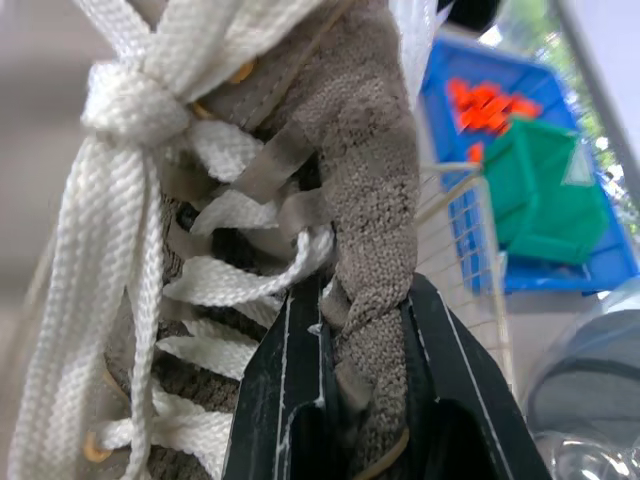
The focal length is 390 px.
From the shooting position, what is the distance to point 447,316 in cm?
6.9

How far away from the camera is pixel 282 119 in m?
0.08

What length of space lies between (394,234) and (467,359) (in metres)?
0.02

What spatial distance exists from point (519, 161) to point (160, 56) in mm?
435

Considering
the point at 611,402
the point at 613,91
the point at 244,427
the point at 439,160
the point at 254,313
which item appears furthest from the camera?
the point at 613,91

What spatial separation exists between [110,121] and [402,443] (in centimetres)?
7.0

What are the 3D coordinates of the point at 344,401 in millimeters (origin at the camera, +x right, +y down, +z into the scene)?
(4, 27, 67)

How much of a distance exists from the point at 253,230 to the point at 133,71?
0.05 metres

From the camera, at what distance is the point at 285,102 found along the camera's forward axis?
82mm

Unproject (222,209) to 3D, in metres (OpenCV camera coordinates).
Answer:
(-0.023, -0.008, 0.094)

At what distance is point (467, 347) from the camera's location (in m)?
0.06

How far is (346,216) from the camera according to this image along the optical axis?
7.3 cm

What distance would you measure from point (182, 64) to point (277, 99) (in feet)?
0.07

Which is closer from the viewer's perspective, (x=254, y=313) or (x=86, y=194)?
(x=86, y=194)

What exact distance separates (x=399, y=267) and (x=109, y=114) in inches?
2.19

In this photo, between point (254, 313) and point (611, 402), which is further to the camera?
point (611, 402)

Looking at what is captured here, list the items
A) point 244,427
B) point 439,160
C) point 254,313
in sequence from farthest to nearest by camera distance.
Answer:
point 439,160, point 254,313, point 244,427

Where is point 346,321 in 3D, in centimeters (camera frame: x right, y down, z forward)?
(0.5, 1.4, 7.1)

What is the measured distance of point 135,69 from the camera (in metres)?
0.07

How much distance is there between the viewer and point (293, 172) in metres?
0.08

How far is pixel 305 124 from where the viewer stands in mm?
76

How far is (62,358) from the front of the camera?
0.251ft

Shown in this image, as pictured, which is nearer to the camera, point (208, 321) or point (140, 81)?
point (140, 81)
